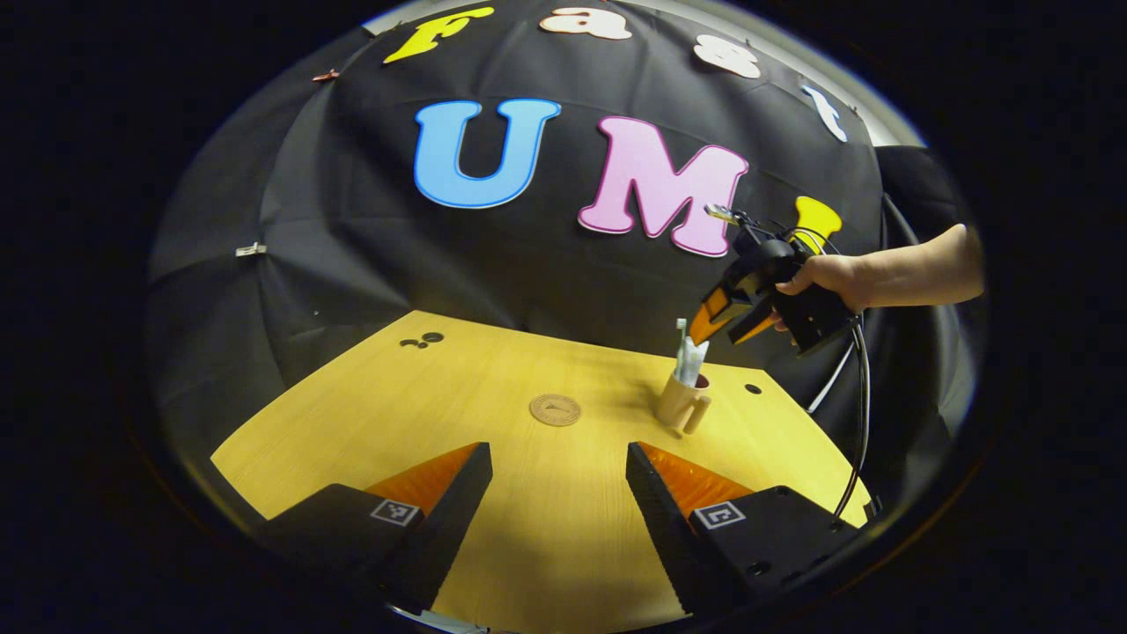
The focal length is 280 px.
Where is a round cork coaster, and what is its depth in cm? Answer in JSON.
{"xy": [555, 409], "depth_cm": 46.2}
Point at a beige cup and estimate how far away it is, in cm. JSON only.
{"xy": [680, 402], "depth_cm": 42.9}
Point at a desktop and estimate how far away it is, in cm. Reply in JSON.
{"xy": [493, 379], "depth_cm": 51.6}
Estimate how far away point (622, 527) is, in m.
0.242
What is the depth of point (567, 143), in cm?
46.7
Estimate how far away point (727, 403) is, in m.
0.545
